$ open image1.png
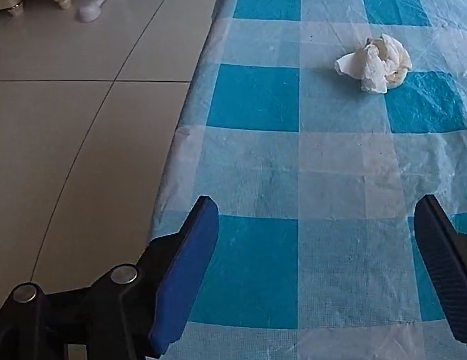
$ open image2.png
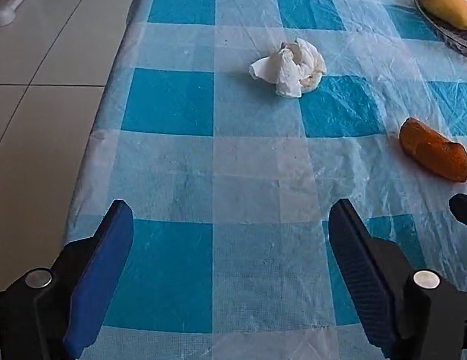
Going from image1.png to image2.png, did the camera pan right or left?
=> right
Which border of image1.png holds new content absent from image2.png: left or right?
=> left
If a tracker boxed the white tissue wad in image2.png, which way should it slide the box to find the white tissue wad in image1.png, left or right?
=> right
